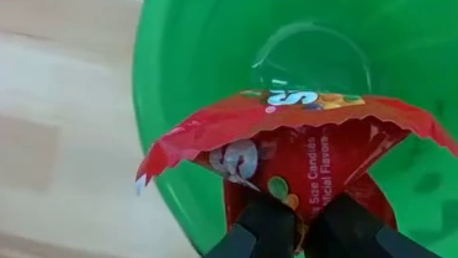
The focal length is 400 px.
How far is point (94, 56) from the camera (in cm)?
25.0
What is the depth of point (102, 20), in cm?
24.9
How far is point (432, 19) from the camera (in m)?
0.207
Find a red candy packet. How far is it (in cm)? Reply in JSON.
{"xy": [292, 145], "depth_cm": 9.2}
